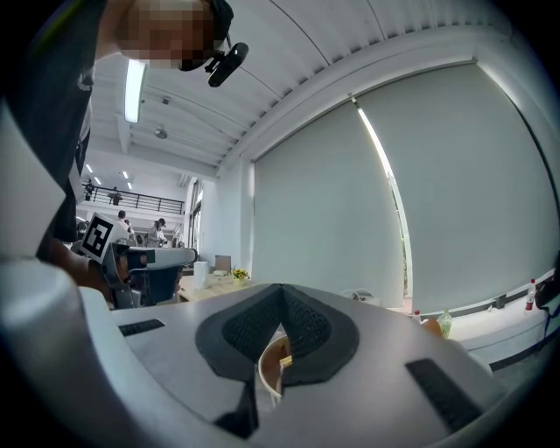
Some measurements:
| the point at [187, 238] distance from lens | 591 centimeters |
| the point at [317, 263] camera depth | 122 centimeters |
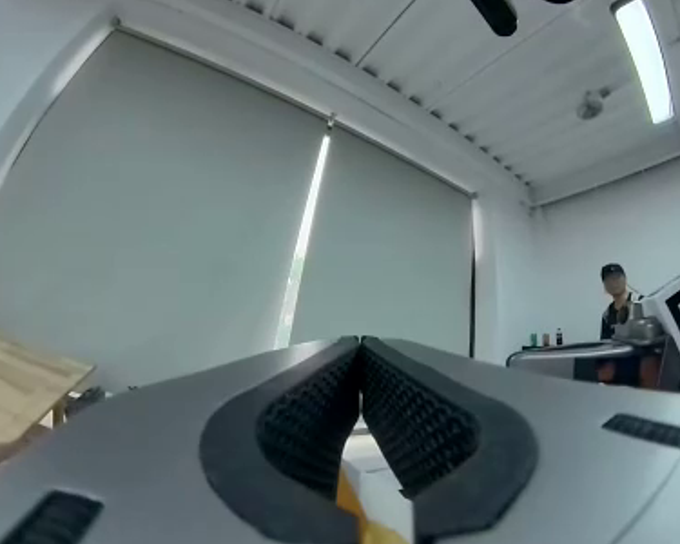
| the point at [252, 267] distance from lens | 154 centimeters |
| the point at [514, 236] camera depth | 254 centimeters |
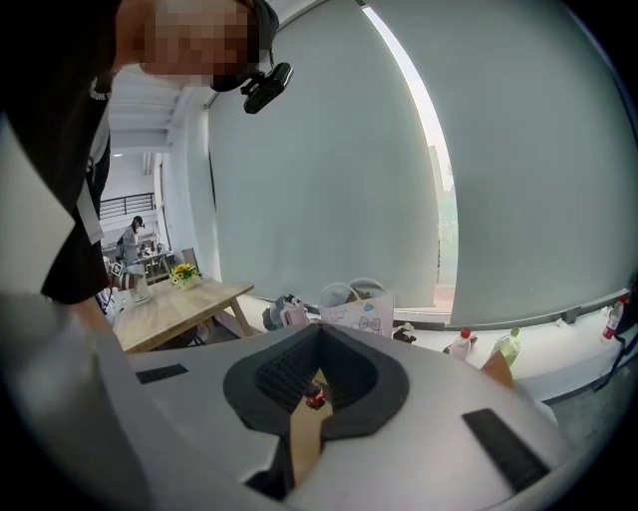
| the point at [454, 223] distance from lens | 43 centimeters |
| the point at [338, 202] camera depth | 67 centimeters |
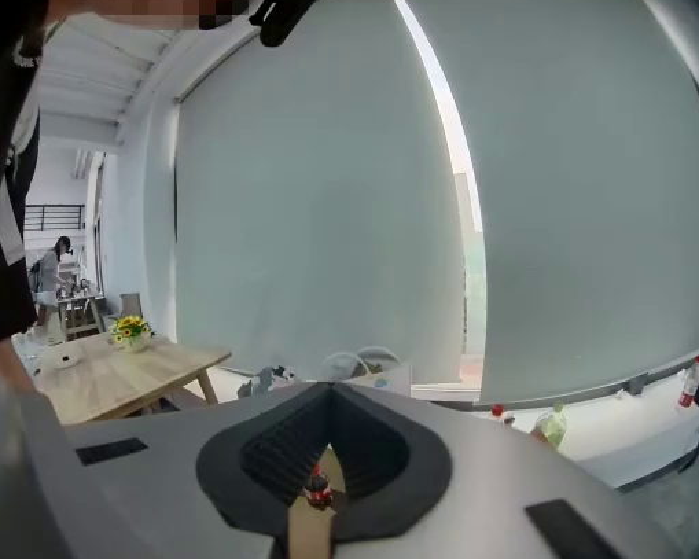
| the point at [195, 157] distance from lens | 107 centimeters |
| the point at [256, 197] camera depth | 89 centimeters |
